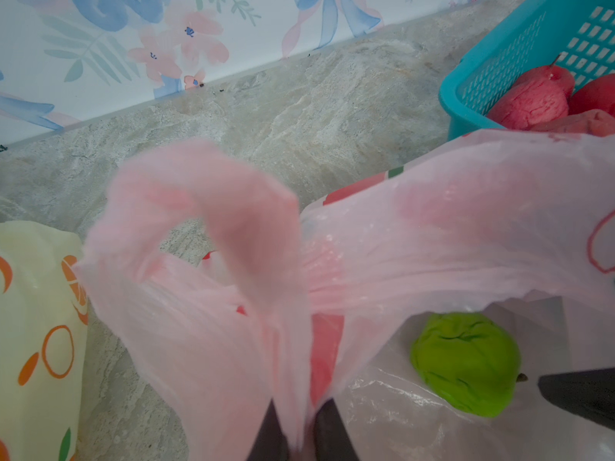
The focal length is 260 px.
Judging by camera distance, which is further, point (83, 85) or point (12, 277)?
point (83, 85)

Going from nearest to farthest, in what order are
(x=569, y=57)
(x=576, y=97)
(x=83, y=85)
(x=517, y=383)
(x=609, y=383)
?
(x=609, y=383) < (x=517, y=383) < (x=576, y=97) < (x=569, y=57) < (x=83, y=85)

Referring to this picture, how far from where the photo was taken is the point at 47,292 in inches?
7.24

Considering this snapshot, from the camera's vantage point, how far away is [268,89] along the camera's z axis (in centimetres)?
40.4

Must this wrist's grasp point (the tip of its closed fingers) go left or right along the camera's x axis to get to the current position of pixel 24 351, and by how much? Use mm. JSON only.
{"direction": "left", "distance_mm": 176}

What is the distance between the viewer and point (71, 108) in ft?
1.33

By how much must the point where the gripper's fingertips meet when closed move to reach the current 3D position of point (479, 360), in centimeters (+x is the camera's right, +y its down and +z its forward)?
(12.3, 3.4, 8.8)

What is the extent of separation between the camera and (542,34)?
0.30 meters

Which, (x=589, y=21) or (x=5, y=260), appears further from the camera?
(x=589, y=21)

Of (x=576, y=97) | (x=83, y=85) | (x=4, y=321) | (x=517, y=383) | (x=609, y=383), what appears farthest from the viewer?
(x=83, y=85)

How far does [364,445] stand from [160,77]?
52.8 cm

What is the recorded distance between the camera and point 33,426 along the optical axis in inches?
5.86

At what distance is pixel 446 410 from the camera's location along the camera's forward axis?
8.28 inches

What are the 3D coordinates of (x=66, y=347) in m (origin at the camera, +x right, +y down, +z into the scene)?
(-0.175, 0.080, 0.183)

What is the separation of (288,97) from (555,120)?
0.31 meters

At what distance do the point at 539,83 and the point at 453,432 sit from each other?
0.33 meters

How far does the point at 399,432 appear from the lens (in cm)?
20.6

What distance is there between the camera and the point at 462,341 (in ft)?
0.62

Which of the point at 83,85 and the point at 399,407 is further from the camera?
the point at 83,85

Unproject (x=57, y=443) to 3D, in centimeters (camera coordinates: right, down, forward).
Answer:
(-16.1, 12.8, 16.0)

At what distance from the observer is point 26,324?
16.4 centimetres

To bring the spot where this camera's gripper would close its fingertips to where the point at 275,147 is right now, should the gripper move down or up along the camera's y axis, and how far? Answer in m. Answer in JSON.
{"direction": "up", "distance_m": 0.157}

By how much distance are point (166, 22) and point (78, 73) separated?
150 millimetres

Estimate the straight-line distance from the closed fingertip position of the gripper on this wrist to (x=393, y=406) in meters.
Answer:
0.16

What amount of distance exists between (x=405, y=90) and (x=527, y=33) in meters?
0.14

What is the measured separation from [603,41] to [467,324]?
35.1 cm

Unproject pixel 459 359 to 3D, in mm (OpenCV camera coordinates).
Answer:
(109, 87, 185)
